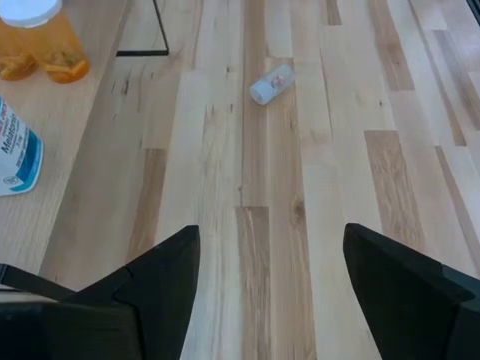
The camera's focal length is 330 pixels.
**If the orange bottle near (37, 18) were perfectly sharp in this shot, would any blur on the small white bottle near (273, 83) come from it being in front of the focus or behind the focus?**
behind the focus

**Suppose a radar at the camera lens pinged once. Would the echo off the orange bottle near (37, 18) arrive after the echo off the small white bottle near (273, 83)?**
no

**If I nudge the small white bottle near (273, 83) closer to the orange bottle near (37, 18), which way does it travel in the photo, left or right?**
left

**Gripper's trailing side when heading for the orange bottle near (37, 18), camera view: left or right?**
right

